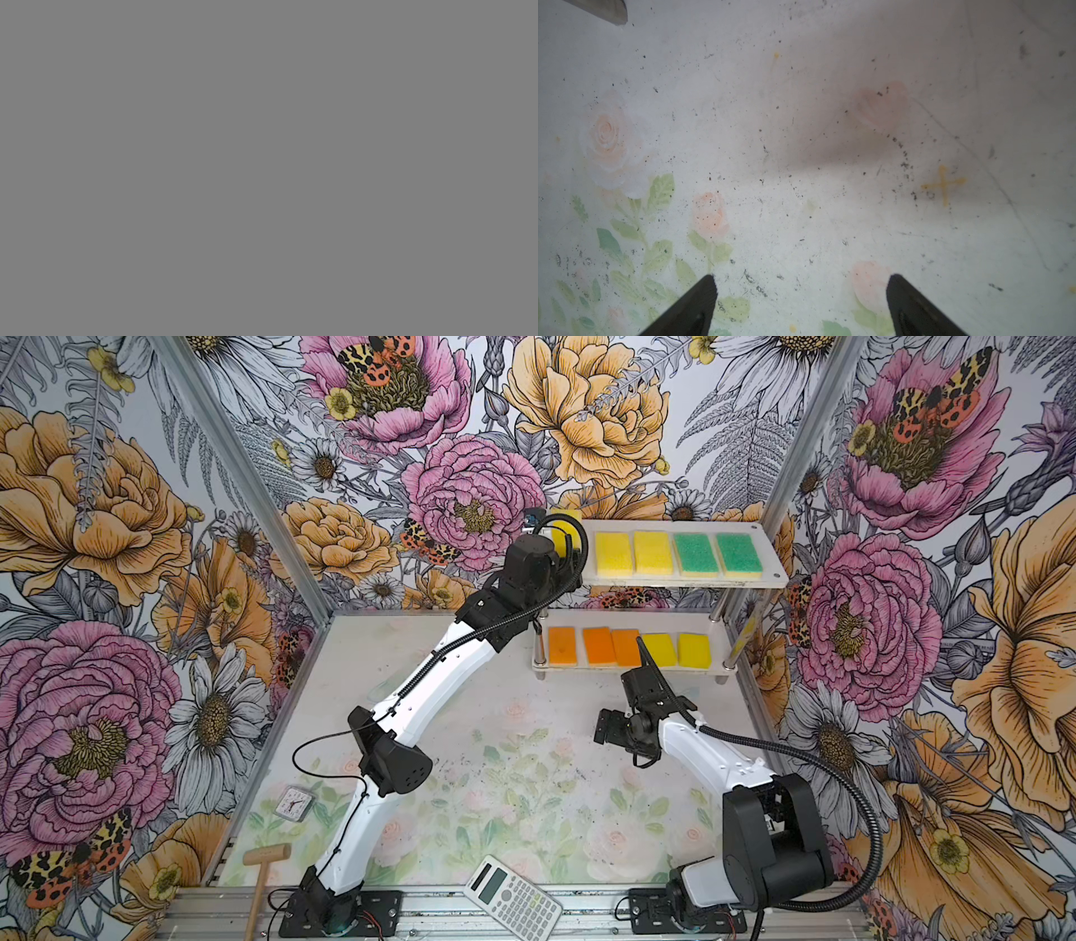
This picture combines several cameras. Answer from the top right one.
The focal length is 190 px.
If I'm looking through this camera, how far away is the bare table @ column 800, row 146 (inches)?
The bare table @ column 800, row 146 sits about 6.0 in away.
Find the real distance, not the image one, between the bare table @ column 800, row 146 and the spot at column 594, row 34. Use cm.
Estimated: 24.4 cm.
